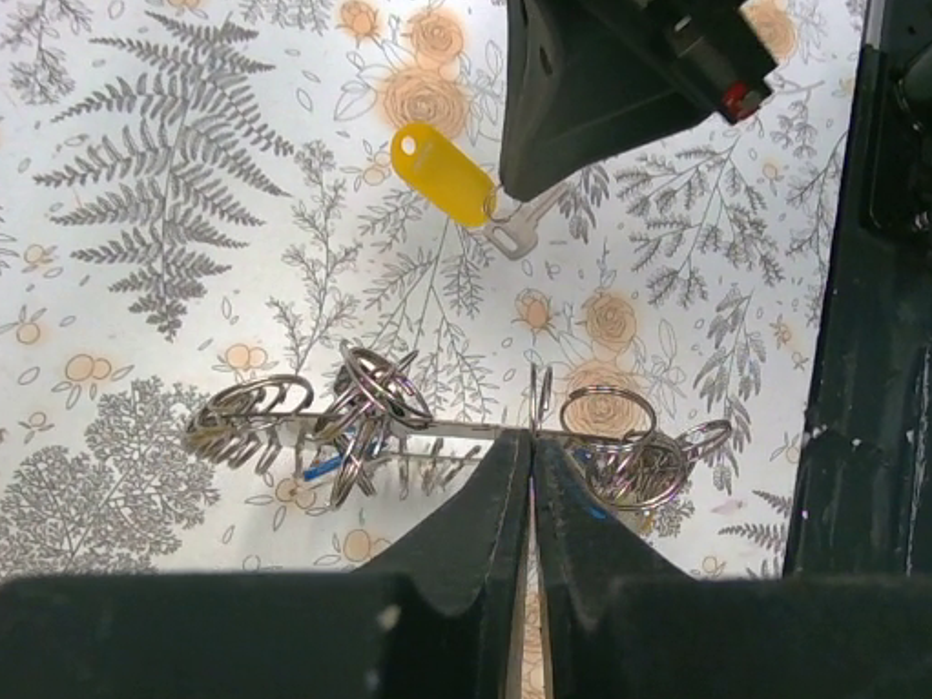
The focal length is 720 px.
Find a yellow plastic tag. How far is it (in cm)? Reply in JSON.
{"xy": [425, 157], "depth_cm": 25.0}
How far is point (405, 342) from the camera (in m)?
0.324
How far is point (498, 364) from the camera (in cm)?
33.3
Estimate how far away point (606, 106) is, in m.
0.229
